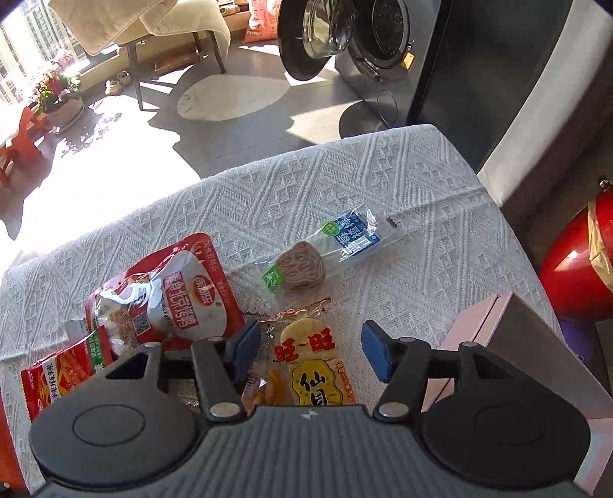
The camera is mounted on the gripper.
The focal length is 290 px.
In this picture, how far from the camera is the surface at (88, 200)? Measure in inches. Return JSON.
=> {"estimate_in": 36.1}
Need depth of the surface at (320, 388) from the camera. Measure in inches. Return JSON.
=> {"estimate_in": 6.5}
Judging by depth only, is the surface at (169, 105) nearer to the viewer than the surface at (460, 197)? Return JSON.
=> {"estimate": false}
Which one is closer up, the surface at (427, 91) or the surface at (315, 173)? Return JSON.
=> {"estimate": "surface at (315, 173)"}
